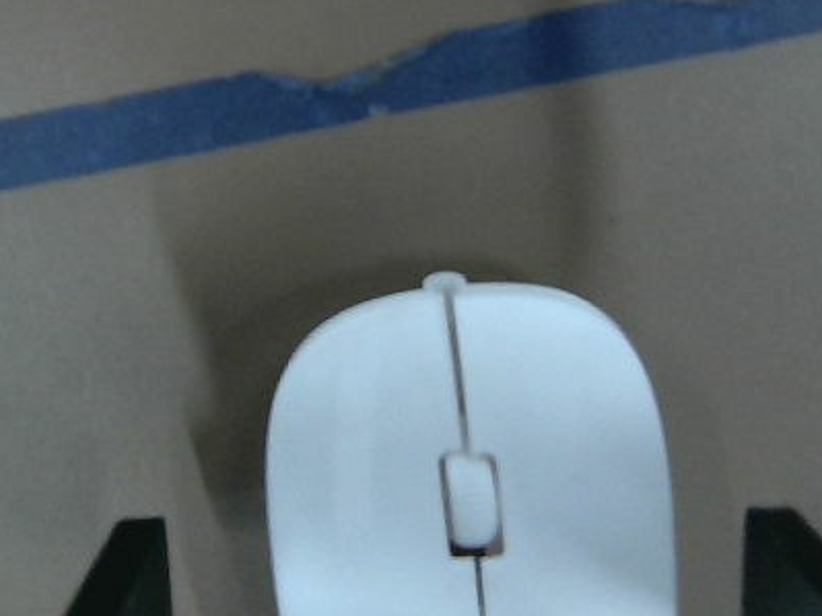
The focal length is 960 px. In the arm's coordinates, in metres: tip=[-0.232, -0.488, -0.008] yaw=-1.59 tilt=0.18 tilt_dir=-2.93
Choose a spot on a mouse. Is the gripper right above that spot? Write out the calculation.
Mouse: at (468, 489)
Spot straight below the gripper: (449, 534)
Offset right in the picture ≈ 0.000 m
Offset up in the picture ≈ 0.024 m
Picture right, in the arm's axes = (cos(yaw), sin(yaw)) = (cos(-1.59), sin(-1.59)) = (-0.019, -1.000)
Picture up, in the arm's axes = (-sin(yaw), cos(yaw)) = (1.000, -0.019)
Move = offset right * picture right + offset up * picture up = 0.000 * (-0.019, -1.000) + 0.024 * (1.000, -0.019) = (0.024, 0.000) m
Target = tip + move = (-0.232, -0.488) + (0.024, 0.000) = (-0.208, -0.488) m
Distance to move = sqrt(0.024^2 + 0.000^2) = 0.024 m
Lined up (within 0.02 m)? 0.024 >= 0.02, so no
